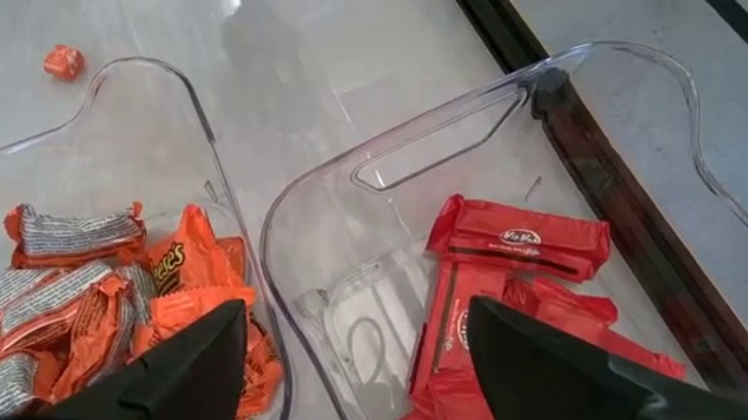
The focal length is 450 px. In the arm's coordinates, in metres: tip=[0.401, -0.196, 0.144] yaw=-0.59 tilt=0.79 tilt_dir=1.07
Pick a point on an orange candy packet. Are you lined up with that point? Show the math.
Orange candy packet: pixel (61, 242)
Where the gripper would land if it went straight down: (363, 392)
Error right in the image: about -0.156 m
Error up in the image: about 0.073 m
Image right, in the arm's axes = (cos(yaw), sin(yaw)) = (cos(-0.59), sin(-0.59)) = (0.831, -0.556)
Image up, in the arm's axes = (-sin(yaw), cos(yaw)) = (0.556, 0.831)
Move = error right * image right + error up * image up = -0.156 * (0.831, -0.556) + 0.073 * (0.556, 0.831) = (-0.089, 0.147) m
New position = tip + move = (0.401, -0.196) + (-0.089, 0.147) = (0.312, -0.049) m
Length of the move = sqrt((-0.089)^2 + 0.147^2) = 0.172 m
Lined up (within 0.02 m)? 0.172 >= 0.02, so no
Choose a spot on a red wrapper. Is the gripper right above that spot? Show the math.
Red wrapper: pixel (494, 234)
Where the gripper would land if it went straight down: (363, 392)
Error right in the image: about 0.068 m
Error up in the image: about 0.072 m
Image right, in the arm's axes = (cos(yaw), sin(yaw)) = (cos(-0.59), sin(-0.59)) = (0.831, -0.556)
Image up, in the arm's axes = (-sin(yaw), cos(yaw)) = (0.556, 0.831)
Move = error right * image right + error up * image up = 0.068 * (0.831, -0.556) + 0.072 * (0.556, 0.831) = (0.097, 0.022) m
New position = tip + move = (0.401, -0.196) + (0.097, 0.022) = (0.498, -0.174) m
Length of the move = sqrt(0.097^2 + 0.022^2) = 0.099 m
Lined up (within 0.02 m)? 0.099 >= 0.02, so no
